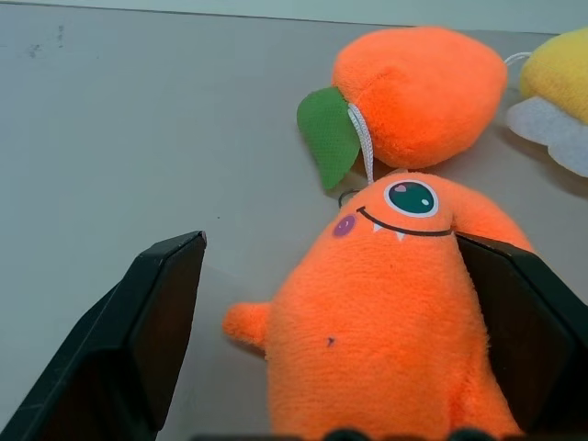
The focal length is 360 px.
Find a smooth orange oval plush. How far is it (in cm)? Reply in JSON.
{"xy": [425, 86], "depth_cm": 13.0}
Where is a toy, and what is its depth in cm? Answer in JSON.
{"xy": [372, 337], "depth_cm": 7.6}
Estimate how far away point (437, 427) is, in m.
0.07
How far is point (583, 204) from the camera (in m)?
0.15
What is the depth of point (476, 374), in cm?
7.8
